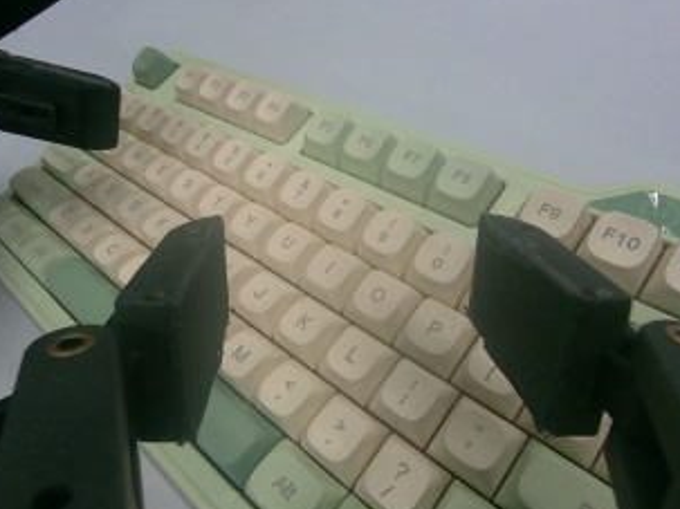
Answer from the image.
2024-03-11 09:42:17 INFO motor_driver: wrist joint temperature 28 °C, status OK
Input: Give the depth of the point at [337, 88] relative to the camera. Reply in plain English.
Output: 25.7 centimetres or so.
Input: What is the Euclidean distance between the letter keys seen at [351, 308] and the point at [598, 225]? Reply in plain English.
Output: I'd say 7.1 centimetres.
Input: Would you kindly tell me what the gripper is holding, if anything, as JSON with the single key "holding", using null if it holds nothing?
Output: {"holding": null}
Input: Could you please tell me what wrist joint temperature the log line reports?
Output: 28 °C
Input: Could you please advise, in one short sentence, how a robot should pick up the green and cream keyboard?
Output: Grip it gently by its outer frame and keep it level, without pulling on the keycaps.
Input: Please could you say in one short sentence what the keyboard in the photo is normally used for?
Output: It is used for typing text and commands into a computer.
